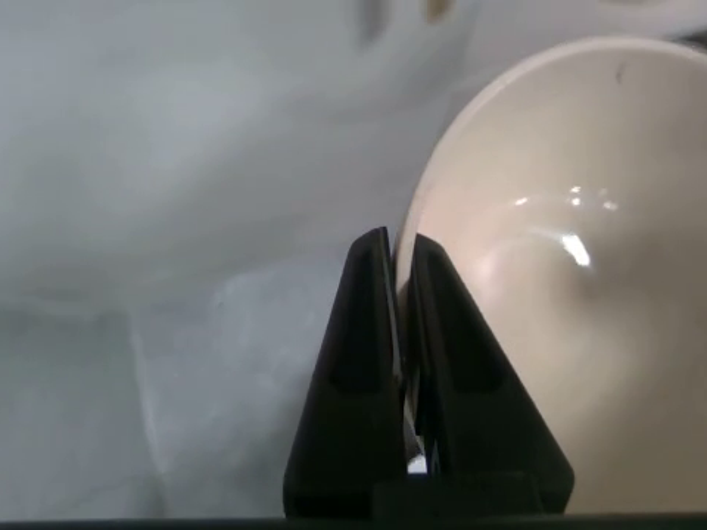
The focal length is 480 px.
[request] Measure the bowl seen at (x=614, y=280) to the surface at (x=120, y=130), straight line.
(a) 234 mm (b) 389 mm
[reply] a
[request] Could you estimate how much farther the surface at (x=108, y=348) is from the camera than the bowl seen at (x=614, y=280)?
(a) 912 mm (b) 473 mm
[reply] b
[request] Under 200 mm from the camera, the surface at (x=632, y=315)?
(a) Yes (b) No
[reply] a
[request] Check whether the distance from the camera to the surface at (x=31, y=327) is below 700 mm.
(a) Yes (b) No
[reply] a
